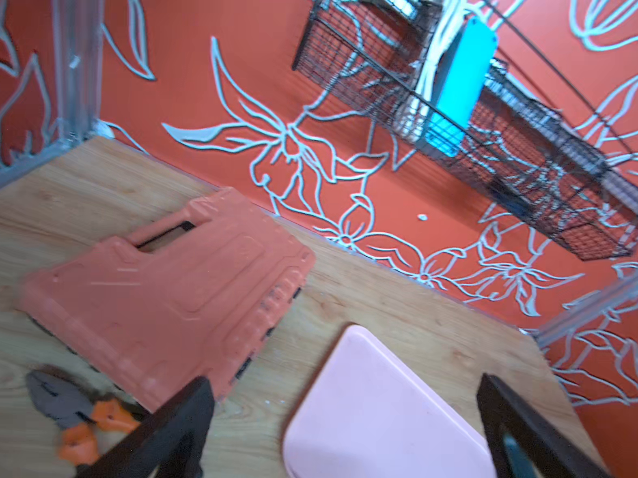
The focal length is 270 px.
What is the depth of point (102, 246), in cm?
27.8
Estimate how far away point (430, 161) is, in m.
0.53
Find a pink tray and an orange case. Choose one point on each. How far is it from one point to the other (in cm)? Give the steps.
Pink tray: pixel (374, 429), depth ~ 35.9 cm
Orange case: pixel (171, 315), depth ~ 27.1 cm
Offset across the image ~ 26.9 cm
Depth offset = 35.9 - 27.1 = 8.8 cm
Total distance = sqrt(offset across the image**2 + depth offset**2) = sqrt(26.9**2 + 8.8**2) = 28.3 cm
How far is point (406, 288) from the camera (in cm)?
62.4
